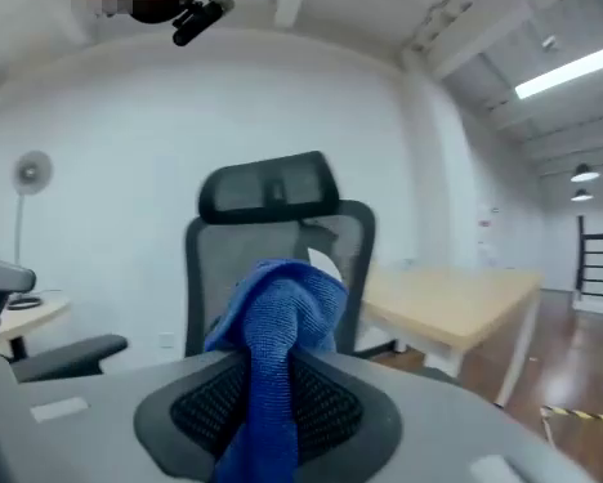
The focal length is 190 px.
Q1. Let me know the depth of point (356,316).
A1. roughly 38.7 cm

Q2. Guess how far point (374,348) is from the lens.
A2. roughly 121.0 cm

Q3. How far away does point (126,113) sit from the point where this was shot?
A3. roughly 76.2 cm

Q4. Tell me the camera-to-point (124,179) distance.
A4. roughly 76.8 cm

